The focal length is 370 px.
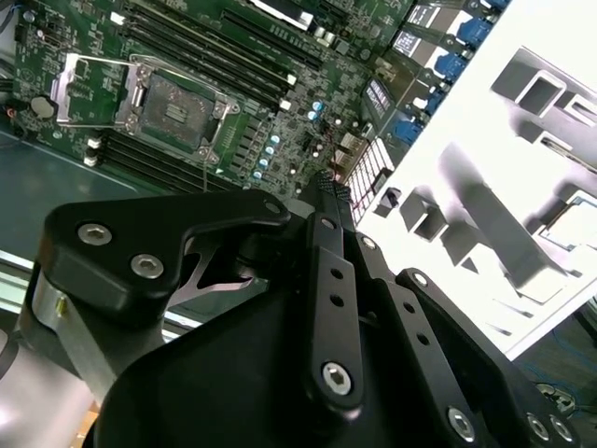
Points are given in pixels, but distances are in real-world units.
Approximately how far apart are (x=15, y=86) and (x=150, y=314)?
1.238 ft

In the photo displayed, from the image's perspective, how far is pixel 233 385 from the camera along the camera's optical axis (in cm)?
6.2

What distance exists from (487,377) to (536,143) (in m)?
0.320

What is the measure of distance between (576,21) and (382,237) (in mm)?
260

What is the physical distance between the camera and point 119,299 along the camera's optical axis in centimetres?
6.8

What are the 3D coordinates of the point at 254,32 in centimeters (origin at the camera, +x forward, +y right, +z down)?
(30.4, -3.5, -15.7)

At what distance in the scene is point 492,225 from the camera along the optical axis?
13.66 inches

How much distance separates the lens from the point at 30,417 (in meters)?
0.375

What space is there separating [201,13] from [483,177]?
30.9 centimetres

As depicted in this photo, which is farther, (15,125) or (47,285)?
(15,125)

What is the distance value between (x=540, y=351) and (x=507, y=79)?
1.836 metres

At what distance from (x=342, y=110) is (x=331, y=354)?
0.297m

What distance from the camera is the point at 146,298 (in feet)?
0.224

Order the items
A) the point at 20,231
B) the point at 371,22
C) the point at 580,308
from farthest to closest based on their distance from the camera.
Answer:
the point at 580,308 → the point at 20,231 → the point at 371,22

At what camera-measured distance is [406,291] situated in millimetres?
101

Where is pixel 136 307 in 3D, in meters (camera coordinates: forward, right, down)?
(0.069, -0.030, 0.016)

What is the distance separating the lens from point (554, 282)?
10.72 inches

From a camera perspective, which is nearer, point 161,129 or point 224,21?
point 224,21

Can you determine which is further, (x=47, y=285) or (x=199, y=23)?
(x=199, y=23)

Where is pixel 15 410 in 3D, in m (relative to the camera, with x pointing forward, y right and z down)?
(0.371, -0.285, 0.190)

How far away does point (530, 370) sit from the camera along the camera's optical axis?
1.782 m

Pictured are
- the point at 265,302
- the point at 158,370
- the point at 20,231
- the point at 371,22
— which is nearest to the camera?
the point at 158,370

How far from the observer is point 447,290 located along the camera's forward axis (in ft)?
1.543
